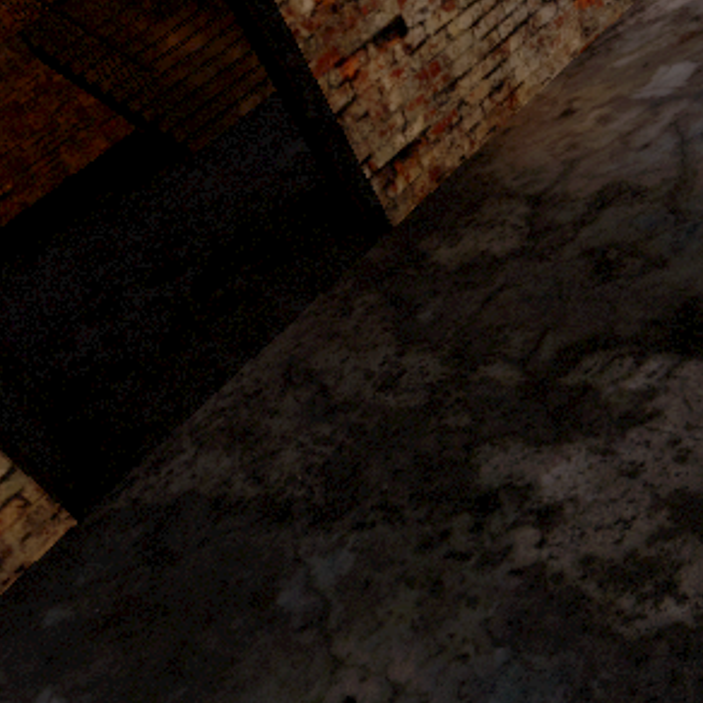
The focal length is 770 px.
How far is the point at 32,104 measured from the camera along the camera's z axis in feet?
39.7

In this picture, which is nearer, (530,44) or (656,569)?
(656,569)

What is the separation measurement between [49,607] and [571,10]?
190 inches

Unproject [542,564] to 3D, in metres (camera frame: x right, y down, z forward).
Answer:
(0.57, 0.63, 2.15)

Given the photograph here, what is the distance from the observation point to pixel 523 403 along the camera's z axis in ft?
9.15

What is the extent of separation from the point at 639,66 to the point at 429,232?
1723mm

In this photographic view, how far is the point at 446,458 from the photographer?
276 centimetres

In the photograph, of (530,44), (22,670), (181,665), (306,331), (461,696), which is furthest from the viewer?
(530,44)

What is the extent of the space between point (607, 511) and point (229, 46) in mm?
9134

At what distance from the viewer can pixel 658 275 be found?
118 inches

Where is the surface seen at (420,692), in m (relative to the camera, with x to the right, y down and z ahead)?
(0.19, 0.95, 2.01)

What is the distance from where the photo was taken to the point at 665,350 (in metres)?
2.63

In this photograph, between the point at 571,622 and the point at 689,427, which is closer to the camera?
the point at 571,622

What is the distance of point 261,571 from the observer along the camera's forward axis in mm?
2776

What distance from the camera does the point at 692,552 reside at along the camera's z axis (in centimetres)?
193

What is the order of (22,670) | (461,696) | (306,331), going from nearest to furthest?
(461,696)
(22,670)
(306,331)

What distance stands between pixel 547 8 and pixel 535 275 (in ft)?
8.64

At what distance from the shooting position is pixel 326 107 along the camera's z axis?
441cm

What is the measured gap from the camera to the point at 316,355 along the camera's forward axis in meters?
3.91

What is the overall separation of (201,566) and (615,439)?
1.65 meters

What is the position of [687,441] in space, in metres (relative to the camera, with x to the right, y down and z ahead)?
(1.03, 0.28, 2.25)

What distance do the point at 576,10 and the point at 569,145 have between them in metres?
1.57

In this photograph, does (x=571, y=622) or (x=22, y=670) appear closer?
(x=571, y=622)
